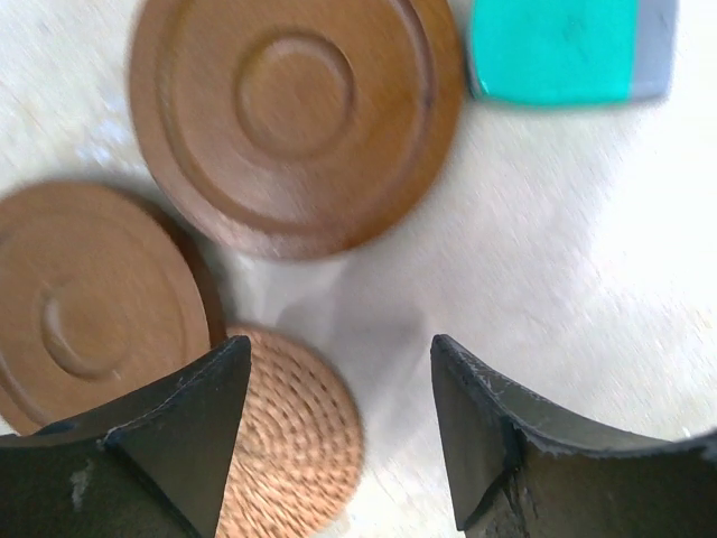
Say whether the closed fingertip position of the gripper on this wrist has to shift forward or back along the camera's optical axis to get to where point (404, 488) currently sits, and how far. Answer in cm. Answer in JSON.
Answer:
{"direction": "forward", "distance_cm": 2.7}

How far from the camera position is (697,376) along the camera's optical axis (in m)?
0.15

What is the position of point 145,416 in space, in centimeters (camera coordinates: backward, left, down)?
(-8.0, 4.1, 2.7)

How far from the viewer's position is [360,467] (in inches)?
6.68

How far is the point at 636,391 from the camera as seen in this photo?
156 millimetres

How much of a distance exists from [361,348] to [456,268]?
4.6 centimetres

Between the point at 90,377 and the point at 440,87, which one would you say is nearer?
the point at 440,87

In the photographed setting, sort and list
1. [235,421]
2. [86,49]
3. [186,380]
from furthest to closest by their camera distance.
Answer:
1. [86,49]
2. [235,421]
3. [186,380]

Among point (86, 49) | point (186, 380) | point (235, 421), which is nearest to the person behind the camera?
point (186, 380)

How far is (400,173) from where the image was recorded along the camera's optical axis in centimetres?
14.2

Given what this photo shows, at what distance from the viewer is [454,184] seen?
0.15 meters

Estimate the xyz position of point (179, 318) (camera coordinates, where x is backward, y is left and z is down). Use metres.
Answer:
(-0.159, 0.067, 0.017)

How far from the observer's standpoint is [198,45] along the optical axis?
14.0 cm

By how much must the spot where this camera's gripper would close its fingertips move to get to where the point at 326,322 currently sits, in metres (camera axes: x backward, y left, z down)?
(-0.015, 0.006, -0.006)

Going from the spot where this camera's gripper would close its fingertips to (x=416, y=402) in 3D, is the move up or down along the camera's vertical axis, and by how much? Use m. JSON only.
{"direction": "down", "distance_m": 0.025}

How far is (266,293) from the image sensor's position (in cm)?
16.4

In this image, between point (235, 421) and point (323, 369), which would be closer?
point (235, 421)

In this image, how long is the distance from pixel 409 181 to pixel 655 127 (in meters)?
0.08

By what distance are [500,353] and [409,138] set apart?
0.271 feet

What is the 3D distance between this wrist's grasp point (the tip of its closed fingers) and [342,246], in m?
0.03

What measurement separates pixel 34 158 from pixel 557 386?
21.3 cm

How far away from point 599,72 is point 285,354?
0.14 meters

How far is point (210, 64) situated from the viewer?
0.464ft

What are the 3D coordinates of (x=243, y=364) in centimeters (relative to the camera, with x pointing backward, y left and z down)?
(-14.0, 3.9, 3.0)

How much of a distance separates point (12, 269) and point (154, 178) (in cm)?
6.9

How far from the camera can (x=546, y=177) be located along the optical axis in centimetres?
14.4
